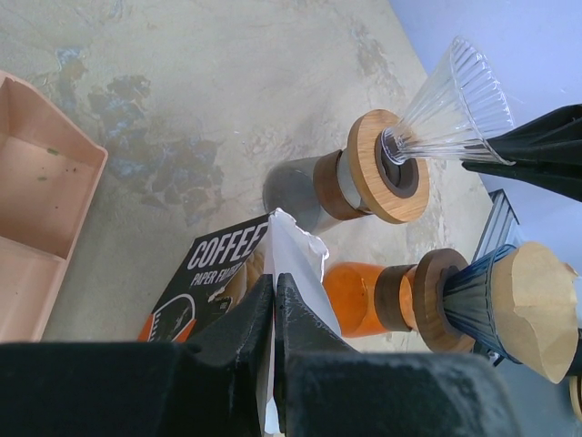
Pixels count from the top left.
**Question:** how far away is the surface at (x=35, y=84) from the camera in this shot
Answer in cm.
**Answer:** Roughly 27.1 centimeters from the viewpoint.

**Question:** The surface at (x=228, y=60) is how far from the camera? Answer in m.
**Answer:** Roughly 0.388 meters.

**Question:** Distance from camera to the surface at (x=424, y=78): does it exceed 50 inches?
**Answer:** No.

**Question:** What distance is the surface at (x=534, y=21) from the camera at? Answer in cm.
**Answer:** Roughly 57.5 centimeters from the viewpoint.

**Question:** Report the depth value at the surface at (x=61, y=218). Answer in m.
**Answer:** Estimated at 0.264 meters.

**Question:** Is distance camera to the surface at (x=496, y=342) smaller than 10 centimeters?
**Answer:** No.

